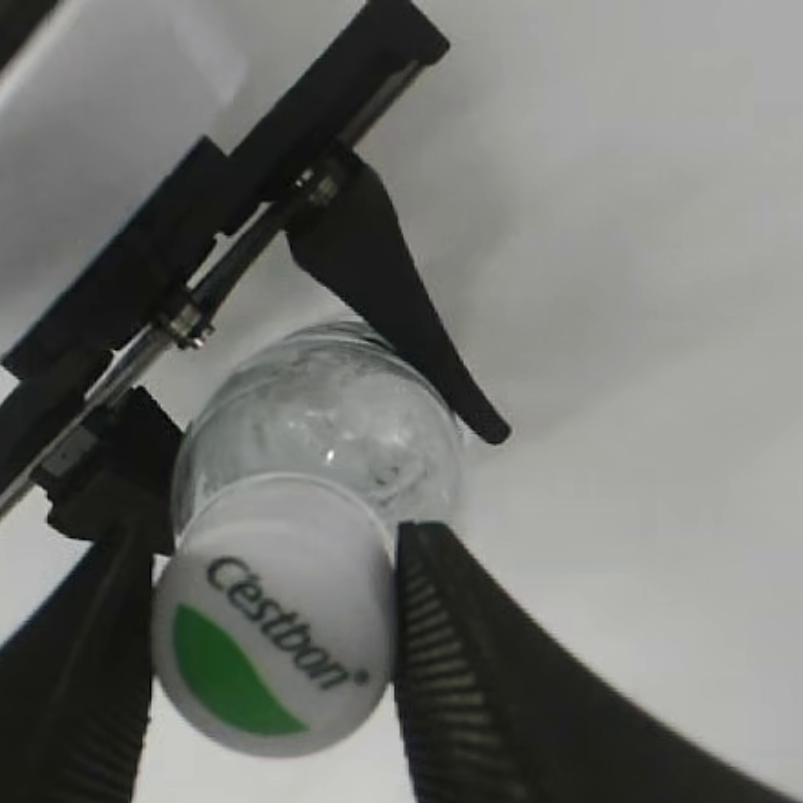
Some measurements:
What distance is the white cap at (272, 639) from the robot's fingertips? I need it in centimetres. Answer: 0.7 centimetres
